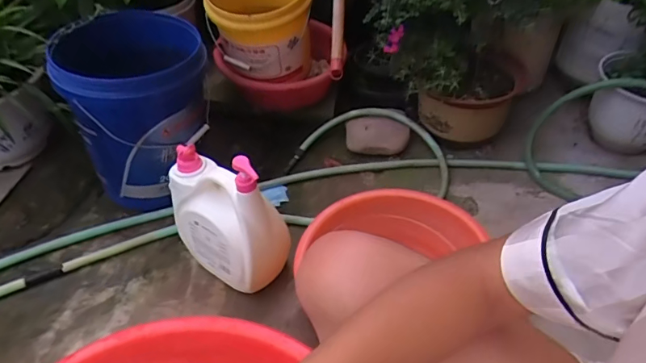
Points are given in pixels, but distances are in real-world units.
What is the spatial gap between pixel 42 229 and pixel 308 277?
91.2 cm

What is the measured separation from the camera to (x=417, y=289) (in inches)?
12.38

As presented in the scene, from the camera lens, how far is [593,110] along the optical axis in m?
1.103

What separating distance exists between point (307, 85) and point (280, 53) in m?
0.104

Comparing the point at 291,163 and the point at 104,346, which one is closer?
the point at 104,346

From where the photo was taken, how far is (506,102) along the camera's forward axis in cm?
104.2

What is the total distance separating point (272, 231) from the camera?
0.860m

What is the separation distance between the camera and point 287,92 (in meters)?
1.210

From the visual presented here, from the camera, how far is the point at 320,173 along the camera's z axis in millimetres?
1143

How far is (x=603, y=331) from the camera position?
0.286 meters

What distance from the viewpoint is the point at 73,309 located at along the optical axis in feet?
2.994

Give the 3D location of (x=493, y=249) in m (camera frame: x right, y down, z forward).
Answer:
(0.124, 0.050, 0.327)

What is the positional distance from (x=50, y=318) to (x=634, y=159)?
134.8 centimetres

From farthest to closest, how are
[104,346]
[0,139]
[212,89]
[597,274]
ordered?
[212,89]
[0,139]
[104,346]
[597,274]

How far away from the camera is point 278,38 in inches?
43.51

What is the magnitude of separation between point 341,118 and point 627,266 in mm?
1006

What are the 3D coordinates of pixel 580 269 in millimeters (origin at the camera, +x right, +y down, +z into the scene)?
(156, 53, 273)

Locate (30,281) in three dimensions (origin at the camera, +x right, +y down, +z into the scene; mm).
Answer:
(-609, 207, 938)

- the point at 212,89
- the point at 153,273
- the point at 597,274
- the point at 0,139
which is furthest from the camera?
the point at 212,89

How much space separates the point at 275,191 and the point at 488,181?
51.7 cm

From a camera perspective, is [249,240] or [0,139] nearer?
[249,240]

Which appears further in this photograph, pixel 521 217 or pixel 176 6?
pixel 176 6
